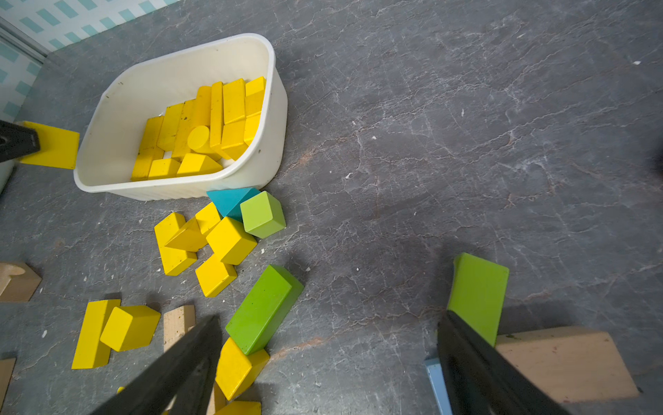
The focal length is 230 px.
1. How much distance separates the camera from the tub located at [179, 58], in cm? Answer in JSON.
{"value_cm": 28.4}
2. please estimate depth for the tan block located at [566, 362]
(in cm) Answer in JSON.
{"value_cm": 13.2}
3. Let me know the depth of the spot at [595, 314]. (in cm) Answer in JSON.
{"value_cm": 15.7}
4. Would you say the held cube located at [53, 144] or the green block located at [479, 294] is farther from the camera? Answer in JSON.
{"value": "held cube"}
